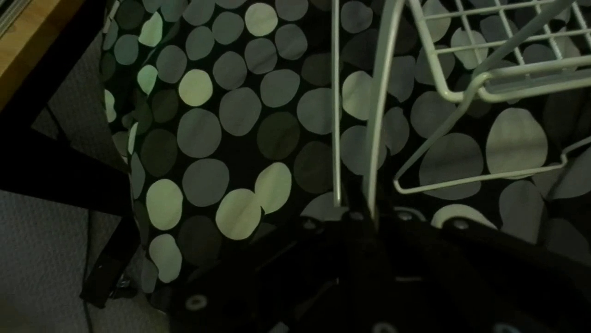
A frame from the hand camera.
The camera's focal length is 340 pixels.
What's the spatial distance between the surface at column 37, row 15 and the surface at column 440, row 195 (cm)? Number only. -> 54.9
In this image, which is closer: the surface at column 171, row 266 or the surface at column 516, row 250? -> surface at column 516, row 250
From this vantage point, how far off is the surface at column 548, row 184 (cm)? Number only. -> 38.3
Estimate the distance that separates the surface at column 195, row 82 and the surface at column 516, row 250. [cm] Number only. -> 36.4
